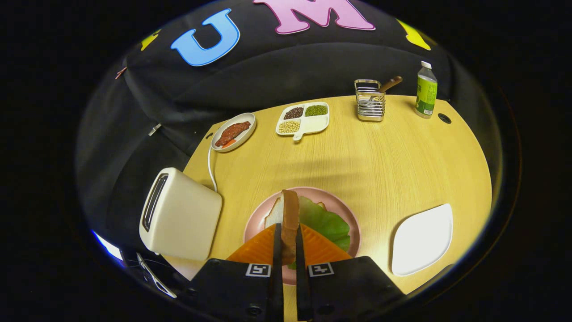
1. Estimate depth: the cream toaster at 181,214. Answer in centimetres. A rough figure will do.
Roughly 21 centimetres.
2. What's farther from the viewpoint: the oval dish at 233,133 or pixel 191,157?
It would be pixel 191,157.
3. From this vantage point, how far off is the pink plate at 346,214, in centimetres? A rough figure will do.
It's roughly 21 centimetres from the lens.
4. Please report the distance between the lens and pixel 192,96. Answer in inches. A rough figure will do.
Around 22 inches.
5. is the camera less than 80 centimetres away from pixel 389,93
Yes
